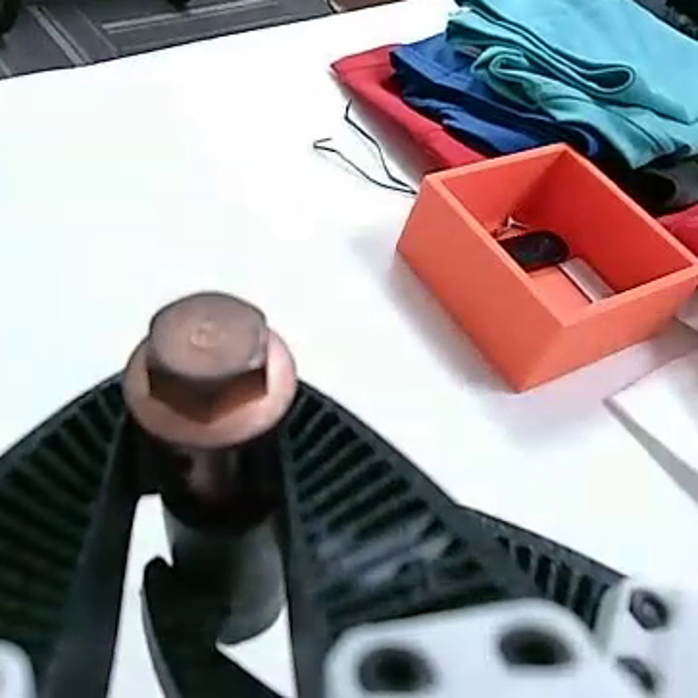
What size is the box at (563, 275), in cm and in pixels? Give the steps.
Real size ≈ 11.5 cm
Edges: (466, 166), (626, 345)
Size in pixels = √((626 − 466)² + (345 − 166)²) = 240 px
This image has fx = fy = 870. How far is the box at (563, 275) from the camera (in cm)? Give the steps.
Distance = focal length × real size ÷ size in pixels = 870 × 11.5 ÷ 240 = 41.7 cm
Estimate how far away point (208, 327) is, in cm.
11.6
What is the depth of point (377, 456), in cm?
10.3
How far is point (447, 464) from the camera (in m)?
0.365
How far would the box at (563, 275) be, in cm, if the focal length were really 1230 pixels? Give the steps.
Distance = focal length × real size ÷ size in pixels = 1230 × 11.5 ÷ 240 = 58.9 cm
